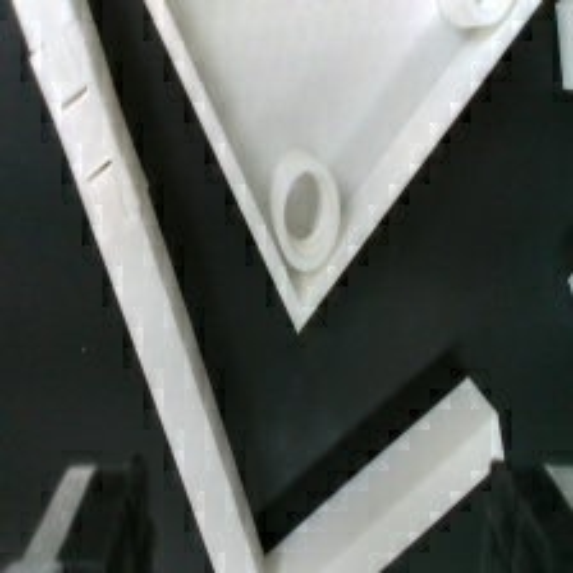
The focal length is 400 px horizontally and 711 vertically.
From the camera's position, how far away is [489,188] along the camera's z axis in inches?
9.77

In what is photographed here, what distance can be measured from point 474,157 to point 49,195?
9.19 inches

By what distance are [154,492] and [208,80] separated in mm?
136

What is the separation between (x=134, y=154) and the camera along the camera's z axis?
202 millimetres

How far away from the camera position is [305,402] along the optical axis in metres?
0.247

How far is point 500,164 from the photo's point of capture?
24.7cm

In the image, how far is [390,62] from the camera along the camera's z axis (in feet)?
0.714

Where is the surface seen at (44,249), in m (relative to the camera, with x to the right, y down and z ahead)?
(-0.123, -0.009, 0.204)

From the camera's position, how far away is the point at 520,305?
0.267 m

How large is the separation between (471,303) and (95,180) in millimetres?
219

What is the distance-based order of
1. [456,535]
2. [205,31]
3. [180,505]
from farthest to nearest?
[456,535]
[180,505]
[205,31]

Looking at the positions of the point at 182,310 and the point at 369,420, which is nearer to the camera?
the point at 182,310

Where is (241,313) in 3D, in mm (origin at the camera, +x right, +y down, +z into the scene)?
(-28, 10, 230)

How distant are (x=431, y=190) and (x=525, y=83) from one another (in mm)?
67

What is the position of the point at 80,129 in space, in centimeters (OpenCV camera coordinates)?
(-9.0, -3.7, 17.4)

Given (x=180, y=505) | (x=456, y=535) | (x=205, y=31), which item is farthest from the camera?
(x=456, y=535)

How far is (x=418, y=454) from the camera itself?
0.250 metres

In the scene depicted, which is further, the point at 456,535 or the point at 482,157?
the point at 456,535

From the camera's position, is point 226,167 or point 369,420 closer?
point 226,167

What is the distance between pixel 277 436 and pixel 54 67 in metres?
0.158

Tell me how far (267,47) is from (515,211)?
0.166 metres

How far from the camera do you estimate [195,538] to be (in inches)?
9.76

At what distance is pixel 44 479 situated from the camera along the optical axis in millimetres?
224
